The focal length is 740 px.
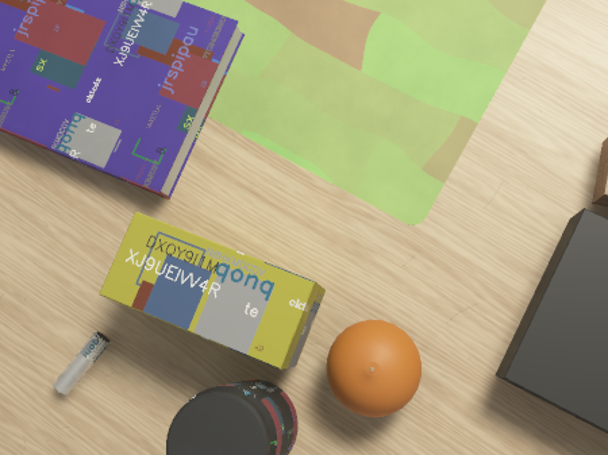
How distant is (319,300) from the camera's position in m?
0.549

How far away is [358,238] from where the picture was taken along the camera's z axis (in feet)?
1.864

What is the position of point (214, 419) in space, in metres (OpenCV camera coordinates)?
(-0.052, 0.112, 0.440)

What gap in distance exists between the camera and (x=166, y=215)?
1.937ft

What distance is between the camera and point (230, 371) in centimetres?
56.4

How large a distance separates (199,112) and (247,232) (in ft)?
0.336

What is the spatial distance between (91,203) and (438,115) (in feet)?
0.935

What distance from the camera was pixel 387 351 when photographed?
49.4cm

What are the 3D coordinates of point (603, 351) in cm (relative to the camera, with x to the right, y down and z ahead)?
(19.9, 8.3, 48.8)

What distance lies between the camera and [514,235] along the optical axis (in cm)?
55.4

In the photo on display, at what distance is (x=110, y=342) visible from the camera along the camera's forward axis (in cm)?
57.4

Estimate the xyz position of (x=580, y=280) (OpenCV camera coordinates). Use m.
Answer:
(0.187, 0.036, 0.497)

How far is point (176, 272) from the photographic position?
503 mm

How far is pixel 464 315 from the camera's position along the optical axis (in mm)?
549
